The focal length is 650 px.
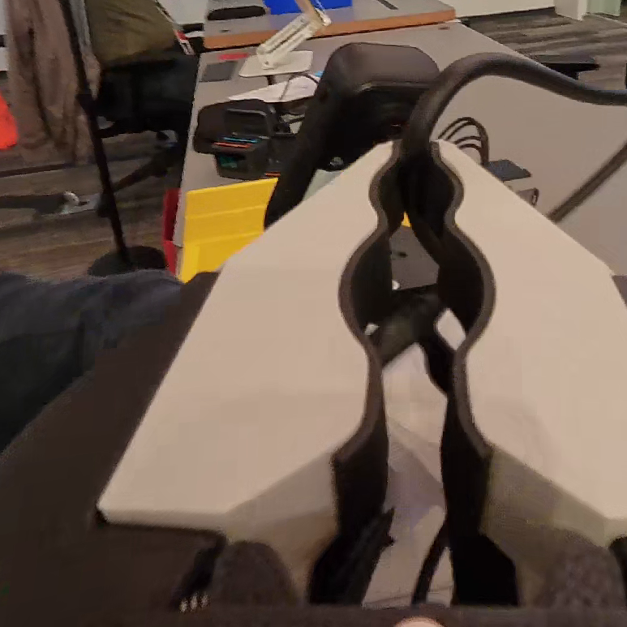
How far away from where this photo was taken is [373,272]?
10.0 centimetres

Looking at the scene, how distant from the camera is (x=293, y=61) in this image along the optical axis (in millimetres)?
1558

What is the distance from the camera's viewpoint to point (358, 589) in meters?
0.321

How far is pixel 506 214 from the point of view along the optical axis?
0.338 feet

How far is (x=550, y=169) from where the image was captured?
0.840 metres

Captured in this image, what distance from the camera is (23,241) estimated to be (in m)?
2.585

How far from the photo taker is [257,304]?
3.63 inches

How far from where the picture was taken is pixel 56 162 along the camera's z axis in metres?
3.311
